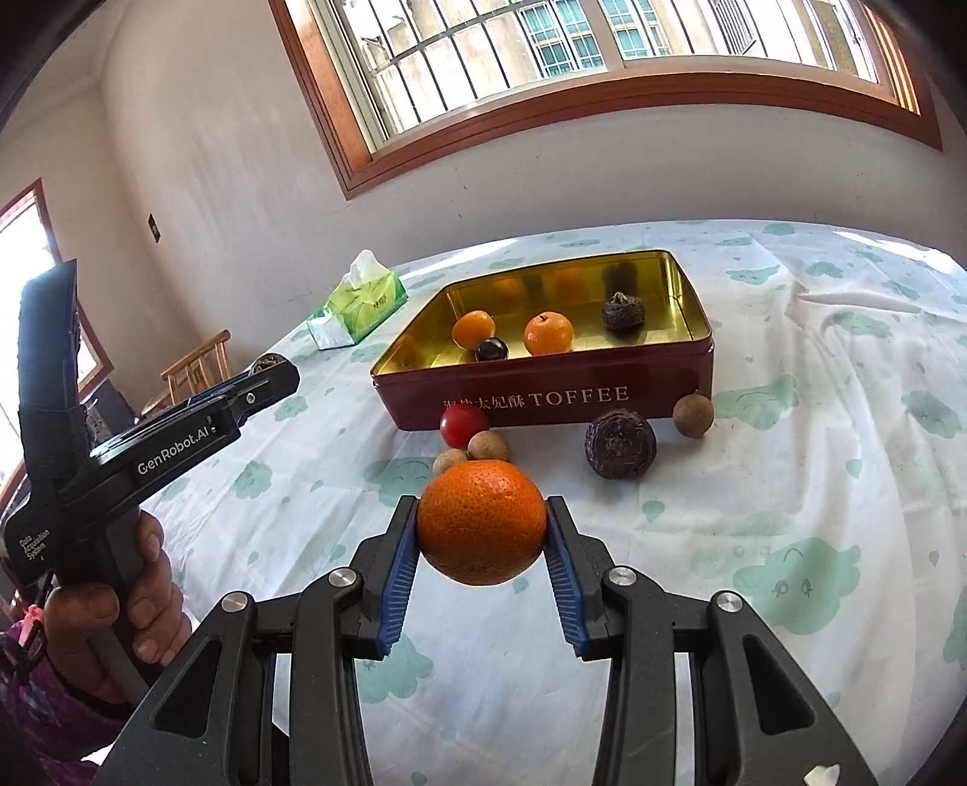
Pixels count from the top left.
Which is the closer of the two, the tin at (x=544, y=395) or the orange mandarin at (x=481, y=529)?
Going with the orange mandarin.
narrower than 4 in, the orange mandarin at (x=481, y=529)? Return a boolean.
True
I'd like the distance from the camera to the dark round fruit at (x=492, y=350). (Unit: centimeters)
Approximately 30.0 cm.
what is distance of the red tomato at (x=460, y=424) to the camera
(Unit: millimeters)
228 mm, roughly.
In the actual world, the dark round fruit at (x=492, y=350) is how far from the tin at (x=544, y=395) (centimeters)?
Straight line: 9.1 cm.
